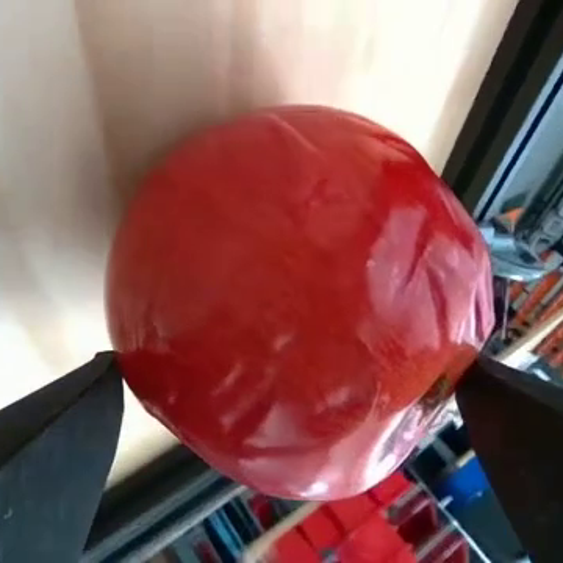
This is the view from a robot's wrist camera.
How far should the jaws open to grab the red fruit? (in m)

Around 0.066 metres, I'd say.

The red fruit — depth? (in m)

0.080 metres.

